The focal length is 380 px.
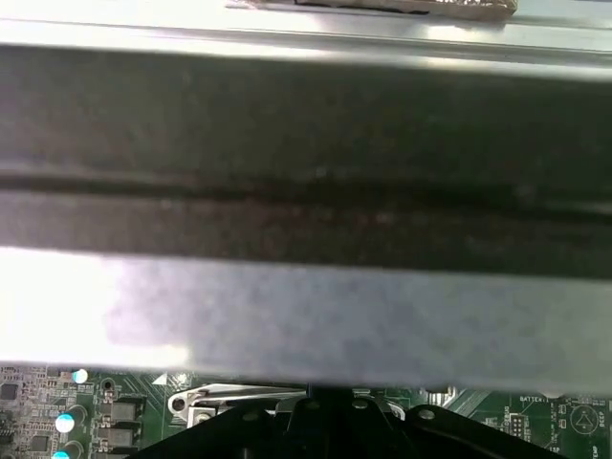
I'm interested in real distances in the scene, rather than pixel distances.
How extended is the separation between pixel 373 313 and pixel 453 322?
0.02 meters

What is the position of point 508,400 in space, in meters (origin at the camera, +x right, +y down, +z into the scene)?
(0.090, 0.073, 0.165)

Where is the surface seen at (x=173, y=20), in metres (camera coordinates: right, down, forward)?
(-0.071, -0.116, 0.205)

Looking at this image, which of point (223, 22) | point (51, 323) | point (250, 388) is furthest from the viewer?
point (223, 22)

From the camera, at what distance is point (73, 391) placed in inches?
6.46

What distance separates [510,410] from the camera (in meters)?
0.17

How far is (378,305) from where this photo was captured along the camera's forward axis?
9.2 cm

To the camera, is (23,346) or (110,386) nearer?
(23,346)

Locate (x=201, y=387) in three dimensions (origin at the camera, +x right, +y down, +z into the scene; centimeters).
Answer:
(-4.4, 6.7, 16.4)

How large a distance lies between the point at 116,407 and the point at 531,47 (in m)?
0.27

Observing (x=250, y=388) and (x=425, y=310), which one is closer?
(x=425, y=310)

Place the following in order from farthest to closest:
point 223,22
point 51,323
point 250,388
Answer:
point 223,22, point 250,388, point 51,323

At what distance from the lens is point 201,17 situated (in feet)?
0.68

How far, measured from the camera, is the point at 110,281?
0.09 metres

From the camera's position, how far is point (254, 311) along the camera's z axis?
3.61 inches

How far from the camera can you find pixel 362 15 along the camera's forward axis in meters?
0.21

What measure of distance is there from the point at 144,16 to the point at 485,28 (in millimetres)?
187

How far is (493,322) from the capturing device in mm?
91

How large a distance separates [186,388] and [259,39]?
18.1 centimetres

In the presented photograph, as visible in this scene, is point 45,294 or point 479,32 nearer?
point 45,294

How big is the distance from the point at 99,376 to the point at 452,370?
148 mm

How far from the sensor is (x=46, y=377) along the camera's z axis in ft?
0.54

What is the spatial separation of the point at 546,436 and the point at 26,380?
0.23 metres
